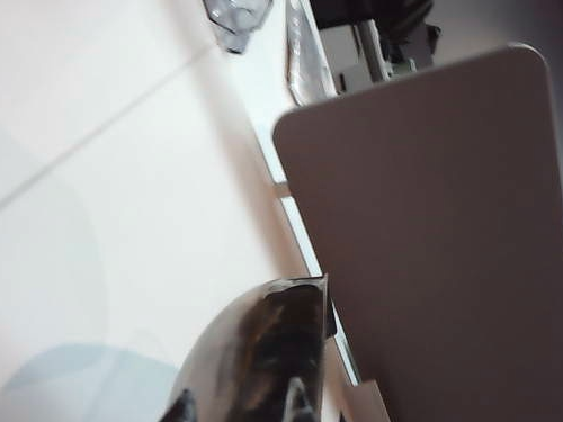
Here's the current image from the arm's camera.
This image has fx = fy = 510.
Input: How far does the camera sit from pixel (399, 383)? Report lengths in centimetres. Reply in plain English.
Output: I'd say 78.2 cm.
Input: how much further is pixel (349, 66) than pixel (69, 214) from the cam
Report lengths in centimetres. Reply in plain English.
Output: By about 319.1 cm.
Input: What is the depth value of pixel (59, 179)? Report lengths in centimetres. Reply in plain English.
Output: The depth is 30.5 cm.
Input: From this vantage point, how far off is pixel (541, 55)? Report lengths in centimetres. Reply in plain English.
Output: 53.1 cm.
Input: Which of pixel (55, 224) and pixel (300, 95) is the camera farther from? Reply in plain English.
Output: Pixel (300, 95), by depth.
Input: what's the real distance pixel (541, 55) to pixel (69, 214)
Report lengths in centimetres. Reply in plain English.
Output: That's roughly 48.5 cm.
